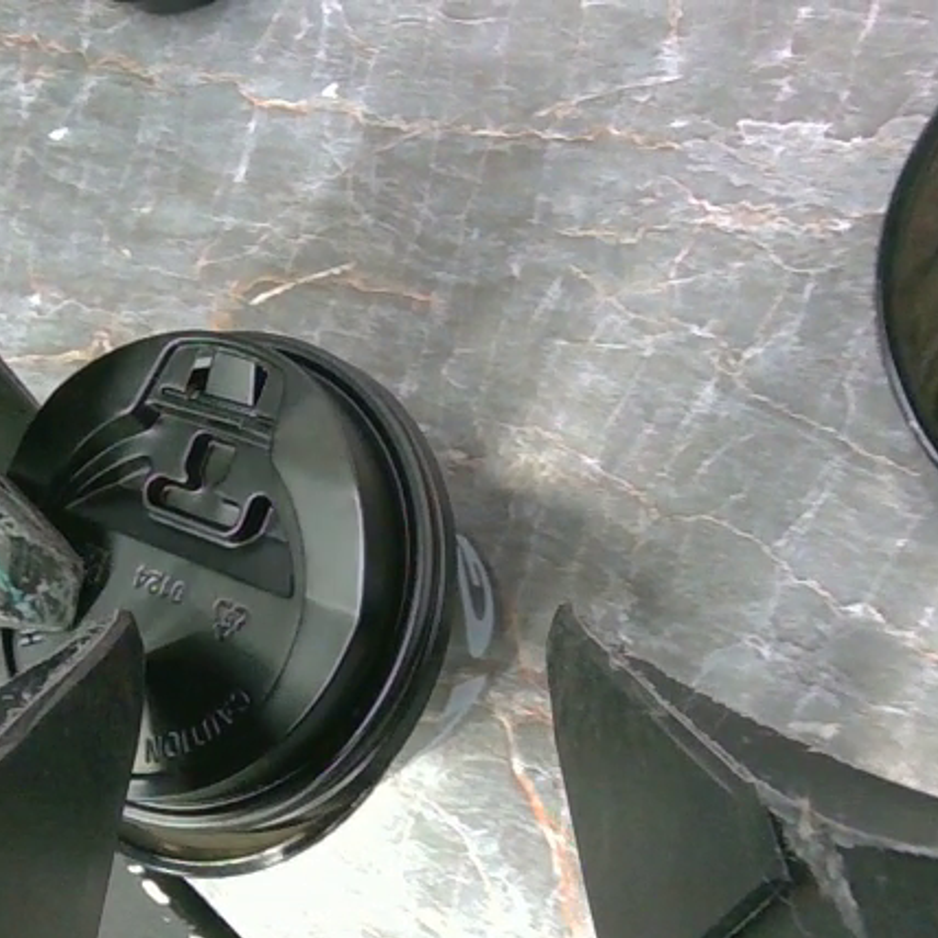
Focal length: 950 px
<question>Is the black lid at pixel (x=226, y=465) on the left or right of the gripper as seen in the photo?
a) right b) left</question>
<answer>b</answer>
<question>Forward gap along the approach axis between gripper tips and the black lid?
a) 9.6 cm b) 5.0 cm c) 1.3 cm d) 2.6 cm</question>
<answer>d</answer>
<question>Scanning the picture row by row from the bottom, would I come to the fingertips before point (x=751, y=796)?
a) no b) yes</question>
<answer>a</answer>
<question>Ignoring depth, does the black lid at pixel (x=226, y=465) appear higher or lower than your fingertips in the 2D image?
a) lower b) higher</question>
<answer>b</answer>
